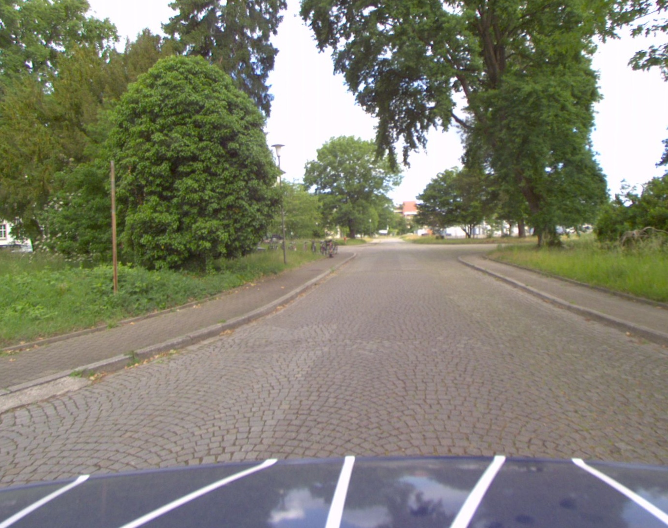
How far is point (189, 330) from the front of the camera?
8.23 metres

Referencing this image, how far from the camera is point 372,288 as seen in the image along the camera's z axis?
1345 centimetres

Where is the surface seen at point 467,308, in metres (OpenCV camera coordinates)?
(2.97, 0.95, 9.77)

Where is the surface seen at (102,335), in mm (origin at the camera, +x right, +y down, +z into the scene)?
(-3809, 1153, 7572)

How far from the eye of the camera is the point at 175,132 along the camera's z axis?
12210 millimetres

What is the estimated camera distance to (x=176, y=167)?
12.4 metres

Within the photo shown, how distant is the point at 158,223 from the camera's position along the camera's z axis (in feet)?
39.9

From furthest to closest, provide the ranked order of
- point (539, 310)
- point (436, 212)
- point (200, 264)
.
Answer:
point (436, 212) → point (200, 264) → point (539, 310)

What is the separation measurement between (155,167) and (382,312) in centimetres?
751

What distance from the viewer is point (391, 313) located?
9109 mm

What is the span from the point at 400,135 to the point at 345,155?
36161 mm

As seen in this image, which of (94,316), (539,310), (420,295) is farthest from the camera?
(420,295)

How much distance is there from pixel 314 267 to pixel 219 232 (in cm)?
929

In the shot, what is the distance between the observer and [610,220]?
60.9 feet

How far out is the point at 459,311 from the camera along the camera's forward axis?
9297mm

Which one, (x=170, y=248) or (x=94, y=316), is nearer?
(x=94, y=316)

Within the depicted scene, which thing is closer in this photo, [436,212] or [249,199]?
[249,199]

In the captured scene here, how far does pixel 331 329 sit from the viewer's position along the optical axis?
8.03m

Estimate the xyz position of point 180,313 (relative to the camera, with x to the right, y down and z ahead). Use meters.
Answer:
(-3.19, 1.01, 9.45)

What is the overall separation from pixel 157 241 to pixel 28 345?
5.95 metres

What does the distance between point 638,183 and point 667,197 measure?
1.13 meters

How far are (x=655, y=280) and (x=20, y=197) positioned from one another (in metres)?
22.7

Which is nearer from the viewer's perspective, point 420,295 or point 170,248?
point 420,295
